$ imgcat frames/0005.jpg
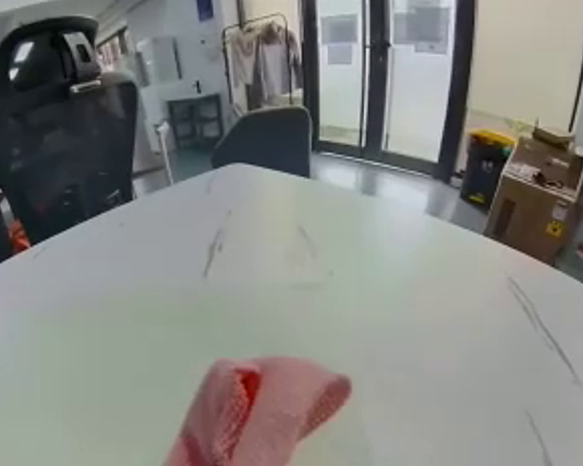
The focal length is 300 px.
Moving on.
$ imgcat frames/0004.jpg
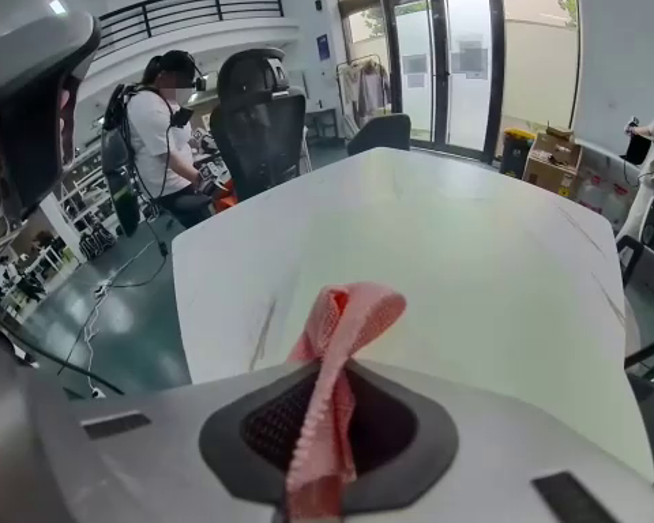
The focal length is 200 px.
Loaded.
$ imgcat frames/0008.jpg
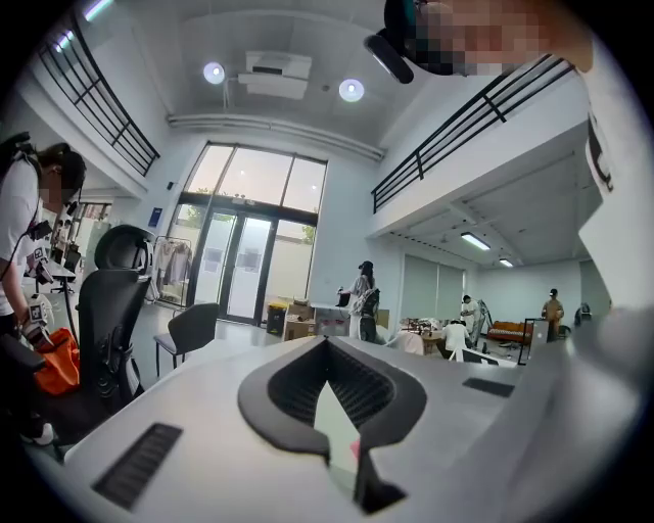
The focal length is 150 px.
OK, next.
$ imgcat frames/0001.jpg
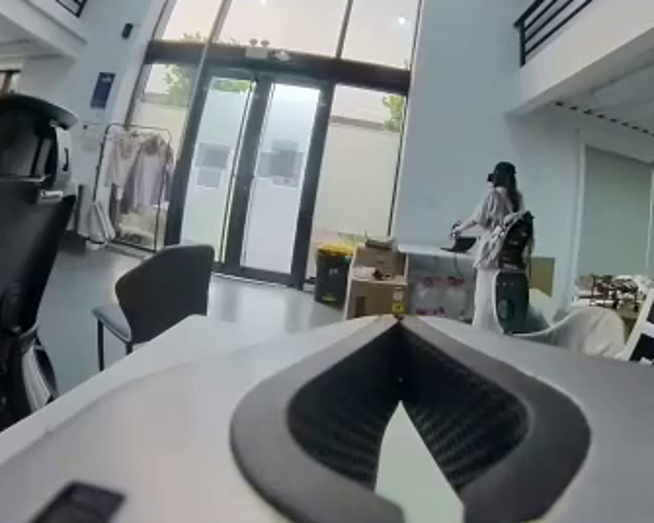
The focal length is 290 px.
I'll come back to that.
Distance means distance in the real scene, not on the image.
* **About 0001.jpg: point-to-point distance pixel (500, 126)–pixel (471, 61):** 89.3 centimeters.
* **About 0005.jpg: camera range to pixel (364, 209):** 47.1 centimeters.
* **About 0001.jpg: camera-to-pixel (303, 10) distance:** 298.6 centimeters.
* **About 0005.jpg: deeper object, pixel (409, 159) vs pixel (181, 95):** Pixel (181, 95).
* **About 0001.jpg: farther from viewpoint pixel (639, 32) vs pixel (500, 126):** Pixel (500, 126).
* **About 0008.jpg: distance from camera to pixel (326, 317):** 272.3 centimeters.
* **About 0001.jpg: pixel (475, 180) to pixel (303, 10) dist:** 313.9 centimeters.
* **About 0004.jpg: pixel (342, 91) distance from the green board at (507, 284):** 417.3 centimeters.
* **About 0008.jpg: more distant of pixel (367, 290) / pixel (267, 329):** Pixel (267, 329).
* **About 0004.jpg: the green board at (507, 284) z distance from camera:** 19.8 centimeters.
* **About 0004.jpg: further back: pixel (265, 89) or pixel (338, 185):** Pixel (265, 89).
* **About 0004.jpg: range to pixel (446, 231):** 28.3 centimeters.
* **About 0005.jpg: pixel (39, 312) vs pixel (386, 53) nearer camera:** Pixel (39, 312).
